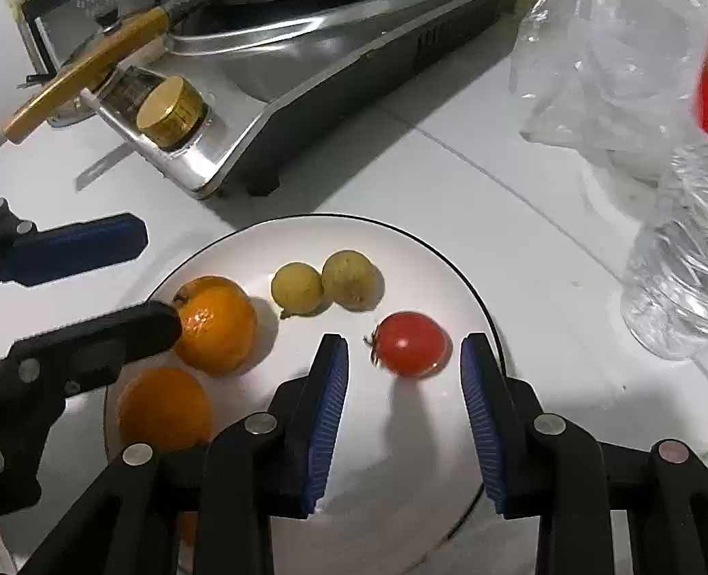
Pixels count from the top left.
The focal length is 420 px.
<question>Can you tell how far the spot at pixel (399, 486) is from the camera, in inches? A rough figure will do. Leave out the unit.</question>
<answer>6</answer>
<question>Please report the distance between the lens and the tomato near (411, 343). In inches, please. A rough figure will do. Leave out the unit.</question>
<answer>6</answer>
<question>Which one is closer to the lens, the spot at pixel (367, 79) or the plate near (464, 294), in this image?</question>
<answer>plate near (464, 294)</answer>
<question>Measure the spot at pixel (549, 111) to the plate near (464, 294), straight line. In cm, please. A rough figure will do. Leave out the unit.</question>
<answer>16</answer>
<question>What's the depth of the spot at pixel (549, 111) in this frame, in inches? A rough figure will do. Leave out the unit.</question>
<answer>9</answer>
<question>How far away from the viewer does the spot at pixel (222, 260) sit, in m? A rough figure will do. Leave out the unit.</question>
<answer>0.21</answer>
